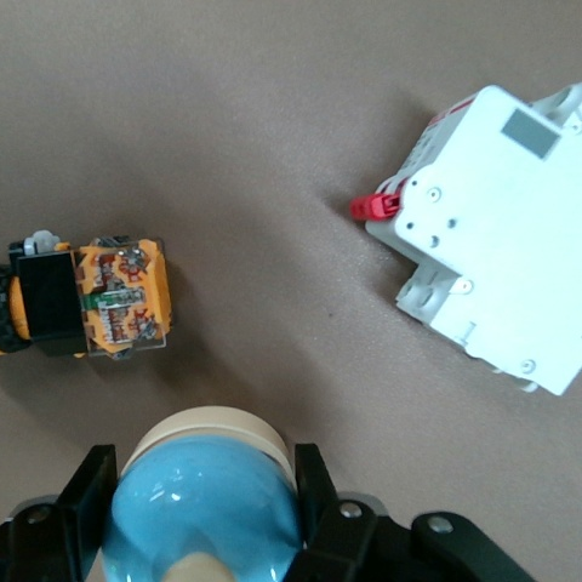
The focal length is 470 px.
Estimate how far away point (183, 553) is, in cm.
11.1
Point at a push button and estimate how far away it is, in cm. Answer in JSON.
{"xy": [27, 311], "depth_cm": 13.6}
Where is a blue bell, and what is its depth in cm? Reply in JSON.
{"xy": [203, 496], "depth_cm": 11.5}
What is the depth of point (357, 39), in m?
0.149
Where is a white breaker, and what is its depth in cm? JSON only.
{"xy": [506, 230], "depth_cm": 12.3}
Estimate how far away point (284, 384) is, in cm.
16.7
